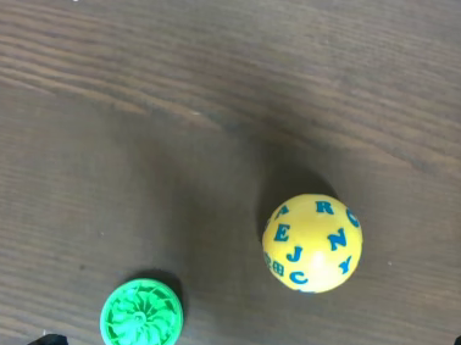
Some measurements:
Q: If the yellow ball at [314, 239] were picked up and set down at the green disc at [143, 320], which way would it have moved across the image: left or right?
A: Left.
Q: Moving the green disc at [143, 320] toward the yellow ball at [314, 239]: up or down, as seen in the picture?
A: Up.
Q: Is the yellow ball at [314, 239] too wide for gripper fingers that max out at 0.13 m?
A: No.
